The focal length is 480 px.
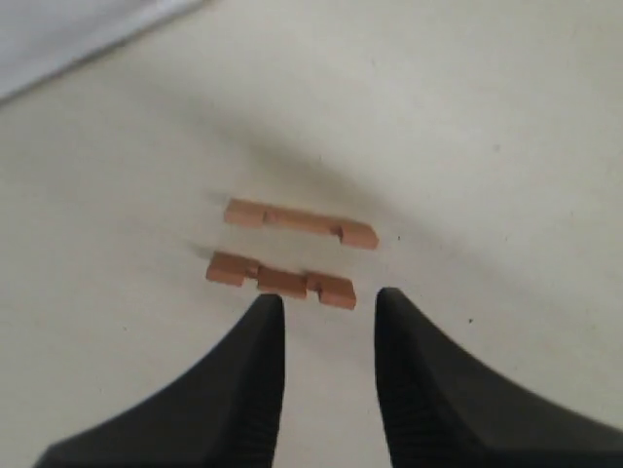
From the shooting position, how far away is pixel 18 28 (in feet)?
0.717

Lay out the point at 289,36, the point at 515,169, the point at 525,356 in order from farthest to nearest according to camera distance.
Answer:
the point at 525,356 > the point at 515,169 > the point at 289,36

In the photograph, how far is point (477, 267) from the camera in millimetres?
260

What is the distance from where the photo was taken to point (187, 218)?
0.806 ft

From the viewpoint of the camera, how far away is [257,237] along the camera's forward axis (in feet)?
0.821

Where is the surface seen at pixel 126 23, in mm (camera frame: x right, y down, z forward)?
(-82, -85, 217)

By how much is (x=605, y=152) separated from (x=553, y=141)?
29 mm

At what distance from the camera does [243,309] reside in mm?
260

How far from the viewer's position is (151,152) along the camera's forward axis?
9.32 inches

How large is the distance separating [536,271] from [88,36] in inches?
9.94

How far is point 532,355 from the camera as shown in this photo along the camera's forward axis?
0.904 ft

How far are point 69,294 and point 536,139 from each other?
9.97 inches

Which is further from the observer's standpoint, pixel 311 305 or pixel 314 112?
pixel 311 305

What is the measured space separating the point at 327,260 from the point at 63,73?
156mm

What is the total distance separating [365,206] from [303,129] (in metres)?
0.051

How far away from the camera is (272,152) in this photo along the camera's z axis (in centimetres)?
23.9

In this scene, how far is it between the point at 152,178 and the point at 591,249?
0.234 metres

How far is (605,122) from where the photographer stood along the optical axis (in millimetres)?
245

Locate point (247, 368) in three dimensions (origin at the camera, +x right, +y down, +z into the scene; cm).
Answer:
(-1.0, 2.6, 8.0)

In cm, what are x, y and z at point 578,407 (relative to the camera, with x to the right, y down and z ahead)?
(15.9, 11.4, 28.6)

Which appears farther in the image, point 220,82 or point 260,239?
point 260,239

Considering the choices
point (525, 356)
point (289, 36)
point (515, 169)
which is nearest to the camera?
point (289, 36)

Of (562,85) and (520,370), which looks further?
(520,370)
